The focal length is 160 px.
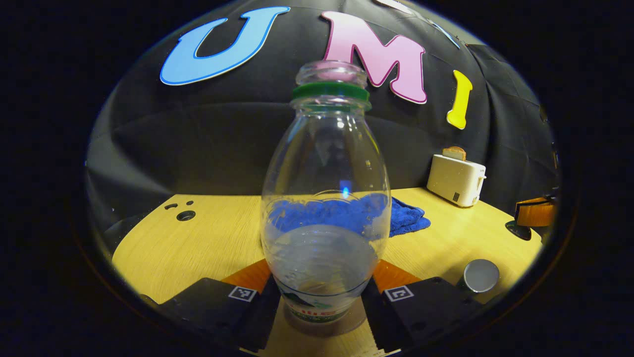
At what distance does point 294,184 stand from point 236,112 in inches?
12.54

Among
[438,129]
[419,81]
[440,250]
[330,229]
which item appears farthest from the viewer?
[438,129]

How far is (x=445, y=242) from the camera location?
232 millimetres

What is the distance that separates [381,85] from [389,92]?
0.04 metres

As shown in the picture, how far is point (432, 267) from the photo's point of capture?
177 mm

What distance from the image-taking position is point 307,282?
0.206ft

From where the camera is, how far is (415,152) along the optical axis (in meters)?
0.44

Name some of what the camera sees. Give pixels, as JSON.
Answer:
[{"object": "teacup", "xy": [479, 275]}, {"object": "water bottle", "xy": [324, 198]}]

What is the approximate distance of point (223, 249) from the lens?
207mm

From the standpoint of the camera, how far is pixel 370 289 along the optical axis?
6.9 cm

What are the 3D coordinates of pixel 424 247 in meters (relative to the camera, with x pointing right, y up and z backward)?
(0.208, -0.146, -0.232)

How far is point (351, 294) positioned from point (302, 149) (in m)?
0.09

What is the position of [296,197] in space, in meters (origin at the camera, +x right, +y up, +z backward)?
(-0.008, -0.007, -0.061)

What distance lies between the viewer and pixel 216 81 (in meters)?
0.22

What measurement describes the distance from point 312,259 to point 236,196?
1.273 feet

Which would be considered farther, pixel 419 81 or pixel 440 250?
pixel 419 81

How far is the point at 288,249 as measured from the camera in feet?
0.21

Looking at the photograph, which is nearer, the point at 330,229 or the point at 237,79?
the point at 330,229
